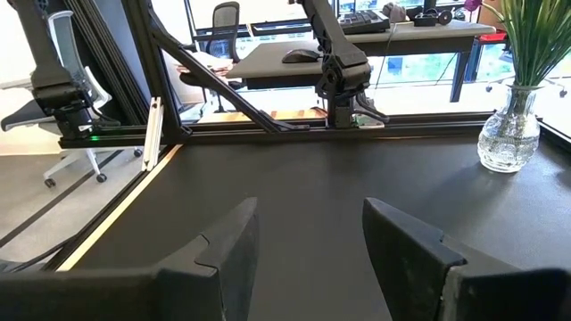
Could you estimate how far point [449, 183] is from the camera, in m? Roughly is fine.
about 0.43 m
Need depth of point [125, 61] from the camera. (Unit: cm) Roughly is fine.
about 251 cm
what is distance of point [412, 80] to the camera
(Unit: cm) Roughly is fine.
about 318 cm
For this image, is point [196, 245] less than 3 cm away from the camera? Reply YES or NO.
NO
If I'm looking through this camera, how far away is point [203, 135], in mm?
about 621 mm
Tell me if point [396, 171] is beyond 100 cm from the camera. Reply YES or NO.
NO
